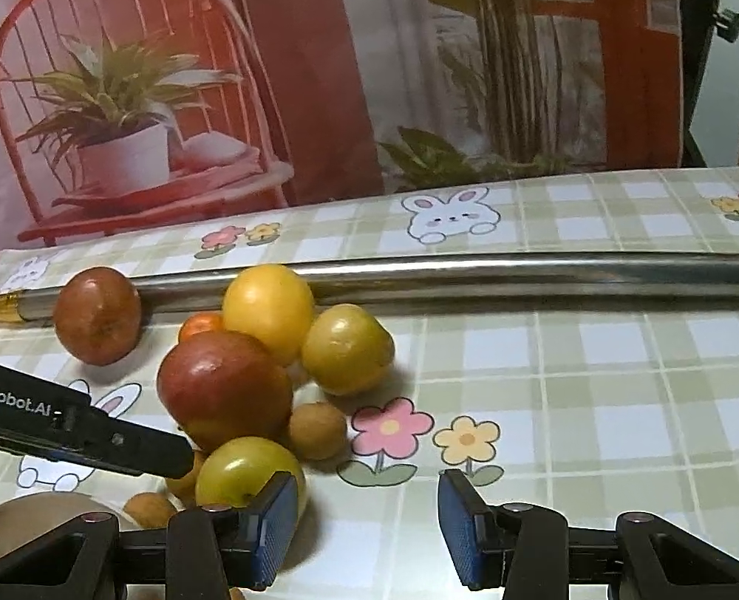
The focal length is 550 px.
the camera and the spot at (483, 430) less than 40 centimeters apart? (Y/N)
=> Y
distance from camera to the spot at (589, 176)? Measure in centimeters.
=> 45.3 centimeters
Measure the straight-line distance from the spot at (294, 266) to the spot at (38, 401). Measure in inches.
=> 8.5 inches
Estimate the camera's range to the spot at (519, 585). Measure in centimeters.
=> 6.7 centimeters
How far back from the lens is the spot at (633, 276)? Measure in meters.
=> 0.291 meters
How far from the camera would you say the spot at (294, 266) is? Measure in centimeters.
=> 35.5 centimeters
